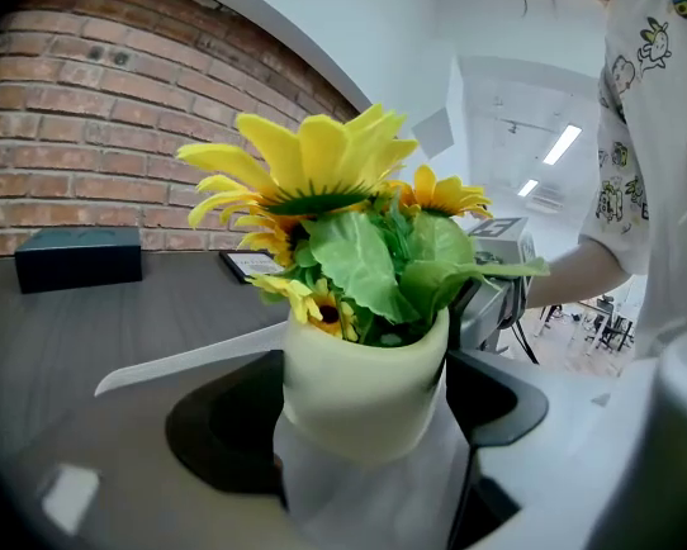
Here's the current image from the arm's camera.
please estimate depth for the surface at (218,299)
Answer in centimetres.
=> 30.2cm.
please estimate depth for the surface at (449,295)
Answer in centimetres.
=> 8.6cm.
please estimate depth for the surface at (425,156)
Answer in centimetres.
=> 101.5cm.
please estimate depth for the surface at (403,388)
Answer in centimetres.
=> 7.9cm.
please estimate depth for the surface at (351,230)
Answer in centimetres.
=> 8.4cm.
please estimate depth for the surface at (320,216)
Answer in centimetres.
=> 8.6cm.
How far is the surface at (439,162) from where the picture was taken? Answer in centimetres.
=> 143.0cm.
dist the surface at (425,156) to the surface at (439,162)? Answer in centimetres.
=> 59.8cm.
